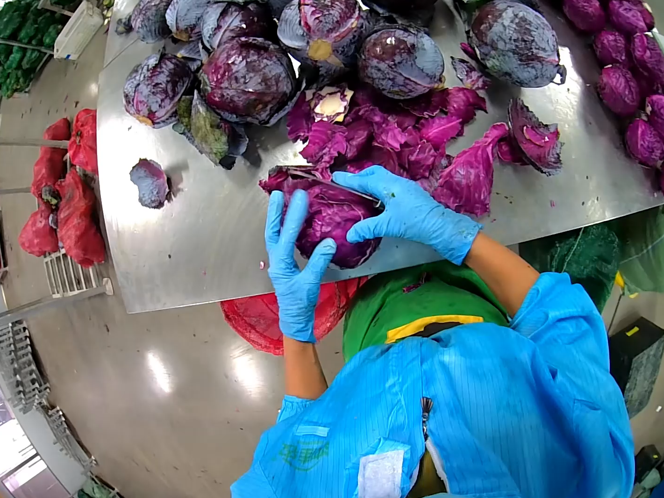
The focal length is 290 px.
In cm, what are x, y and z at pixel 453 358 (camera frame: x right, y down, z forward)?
(10.3, 9.2, 21.5)

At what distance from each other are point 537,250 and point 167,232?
1298mm

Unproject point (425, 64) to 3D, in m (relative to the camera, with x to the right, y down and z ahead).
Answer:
(0.126, -0.244, 0.309)

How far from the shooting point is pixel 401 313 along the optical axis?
0.421 metres

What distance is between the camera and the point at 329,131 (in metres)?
0.424

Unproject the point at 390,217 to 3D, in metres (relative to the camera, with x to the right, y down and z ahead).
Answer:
(0.068, -0.036, 0.328)

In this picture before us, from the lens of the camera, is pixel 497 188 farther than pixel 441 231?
Yes

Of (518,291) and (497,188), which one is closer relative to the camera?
(518,291)

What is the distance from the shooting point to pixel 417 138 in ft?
1.318

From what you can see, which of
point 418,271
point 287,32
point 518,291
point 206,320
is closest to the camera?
point 518,291

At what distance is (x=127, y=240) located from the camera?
1.871 ft

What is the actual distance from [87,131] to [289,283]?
1.367 meters

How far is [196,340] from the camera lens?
1.561 metres

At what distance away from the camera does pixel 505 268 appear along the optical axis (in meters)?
0.295

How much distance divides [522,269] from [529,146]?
0.230 meters

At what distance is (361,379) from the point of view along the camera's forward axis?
0.270 m

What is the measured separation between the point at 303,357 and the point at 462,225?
261 millimetres

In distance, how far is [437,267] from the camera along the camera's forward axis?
19.07 inches

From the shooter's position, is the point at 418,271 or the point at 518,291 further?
the point at 418,271

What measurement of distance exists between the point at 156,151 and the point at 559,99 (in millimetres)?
829

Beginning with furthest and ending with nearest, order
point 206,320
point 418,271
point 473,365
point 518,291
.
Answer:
point 206,320 → point 418,271 → point 518,291 → point 473,365

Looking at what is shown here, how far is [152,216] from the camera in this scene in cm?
54.1

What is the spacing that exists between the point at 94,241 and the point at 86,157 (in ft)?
2.639
